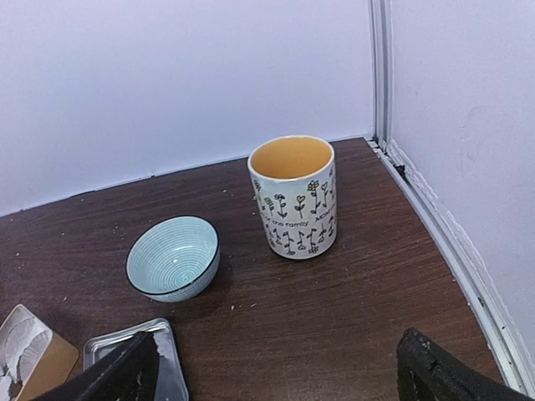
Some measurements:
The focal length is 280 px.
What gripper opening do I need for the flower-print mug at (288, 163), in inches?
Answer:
3.1 inches
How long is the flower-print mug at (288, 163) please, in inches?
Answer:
5.5 inches
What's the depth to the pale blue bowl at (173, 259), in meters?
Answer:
0.336 meters
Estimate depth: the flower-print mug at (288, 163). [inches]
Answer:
12.8 inches
